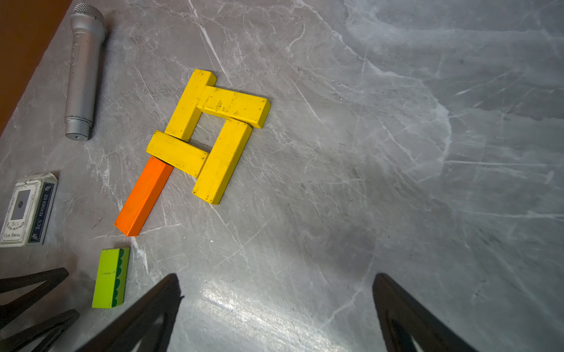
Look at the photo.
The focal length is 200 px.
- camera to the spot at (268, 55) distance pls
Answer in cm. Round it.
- 25 centimeters
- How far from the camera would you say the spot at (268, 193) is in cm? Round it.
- 21 centimeters
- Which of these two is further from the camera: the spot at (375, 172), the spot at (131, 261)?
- The spot at (131, 261)
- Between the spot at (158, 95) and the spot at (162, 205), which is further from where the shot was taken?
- The spot at (158, 95)
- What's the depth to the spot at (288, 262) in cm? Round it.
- 19 centimeters
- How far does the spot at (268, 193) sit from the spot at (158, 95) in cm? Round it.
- 23 centimeters
